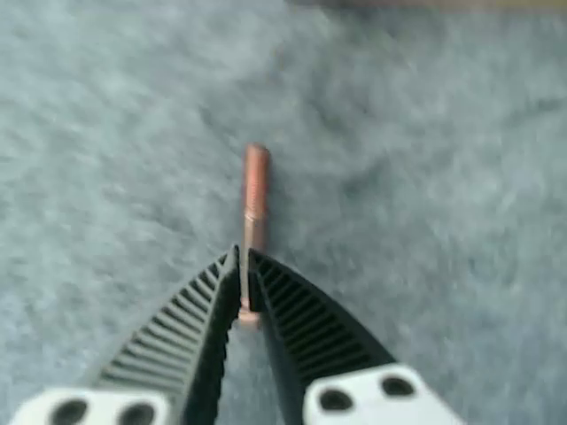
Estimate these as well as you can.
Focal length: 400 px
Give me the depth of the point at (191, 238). I'd say 0.160 m.
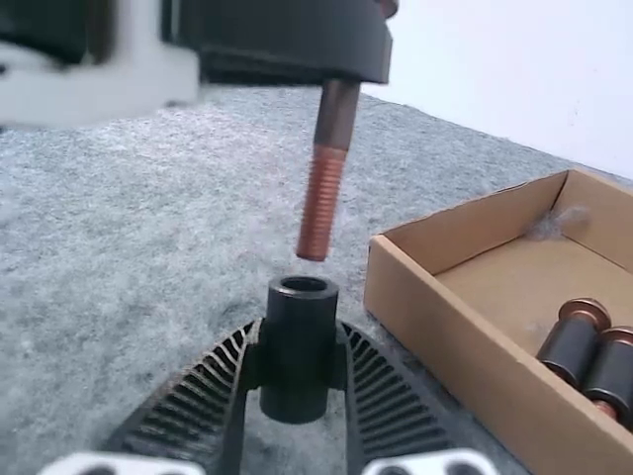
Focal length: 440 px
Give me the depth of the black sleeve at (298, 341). I'd say 0.115 m.
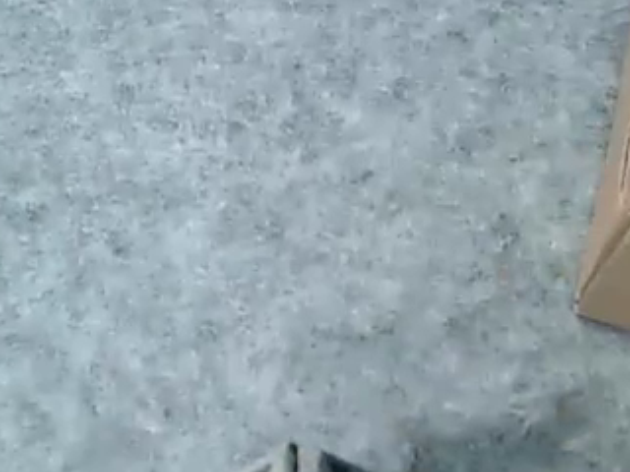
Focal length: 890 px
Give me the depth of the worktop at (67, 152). I'd say 0.209 m.
